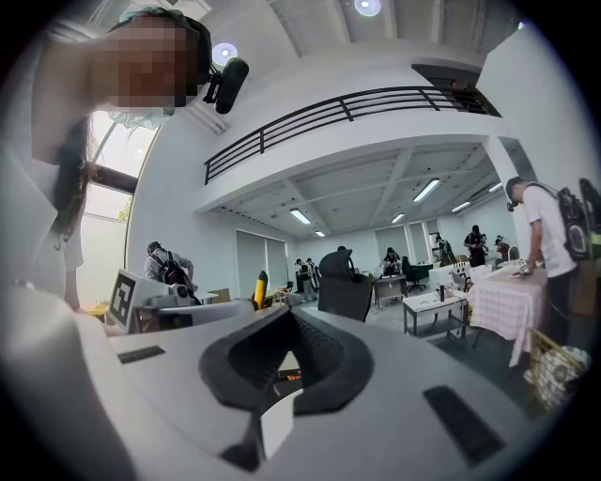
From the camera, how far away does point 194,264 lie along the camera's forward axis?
2239mm

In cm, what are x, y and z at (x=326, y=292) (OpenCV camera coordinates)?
(19.7, 35.0, 90.0)

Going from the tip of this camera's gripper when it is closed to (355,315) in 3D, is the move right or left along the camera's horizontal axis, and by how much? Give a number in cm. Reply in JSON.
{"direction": "right", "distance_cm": 28.0}

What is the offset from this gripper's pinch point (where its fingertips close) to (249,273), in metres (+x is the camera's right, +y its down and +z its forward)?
(-1.233, 0.836, 3.465)

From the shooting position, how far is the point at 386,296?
113.44 inches

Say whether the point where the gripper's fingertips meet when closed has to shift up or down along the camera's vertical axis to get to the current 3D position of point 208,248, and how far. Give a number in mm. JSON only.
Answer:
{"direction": "down", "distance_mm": 117}

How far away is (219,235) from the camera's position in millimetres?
2877

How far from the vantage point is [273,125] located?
82.72 inches

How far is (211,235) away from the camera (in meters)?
2.69

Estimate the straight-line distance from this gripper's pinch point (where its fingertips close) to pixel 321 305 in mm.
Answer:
919

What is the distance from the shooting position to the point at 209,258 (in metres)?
2.56

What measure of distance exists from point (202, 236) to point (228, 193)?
1.10m

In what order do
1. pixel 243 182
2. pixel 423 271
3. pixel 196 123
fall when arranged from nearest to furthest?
pixel 243 182
pixel 196 123
pixel 423 271

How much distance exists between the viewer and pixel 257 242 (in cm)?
410.2

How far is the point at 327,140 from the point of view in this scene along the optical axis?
1.57 meters

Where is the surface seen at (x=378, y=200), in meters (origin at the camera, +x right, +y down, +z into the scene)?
(2.202, -1.056, 3.426)

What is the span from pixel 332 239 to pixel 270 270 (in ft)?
7.51

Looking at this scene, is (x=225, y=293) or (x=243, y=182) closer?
(x=243, y=182)

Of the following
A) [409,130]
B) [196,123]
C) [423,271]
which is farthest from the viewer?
[423,271]

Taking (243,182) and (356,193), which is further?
(356,193)

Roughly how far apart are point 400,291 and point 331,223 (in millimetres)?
2758

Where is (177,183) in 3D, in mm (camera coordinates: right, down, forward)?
(-2188, -1031, 2046)

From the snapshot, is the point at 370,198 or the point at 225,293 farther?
the point at 370,198

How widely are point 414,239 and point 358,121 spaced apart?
14.525 feet

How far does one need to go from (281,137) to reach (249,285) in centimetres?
333.9

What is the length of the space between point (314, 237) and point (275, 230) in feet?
4.45

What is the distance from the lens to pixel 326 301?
0.88 metres
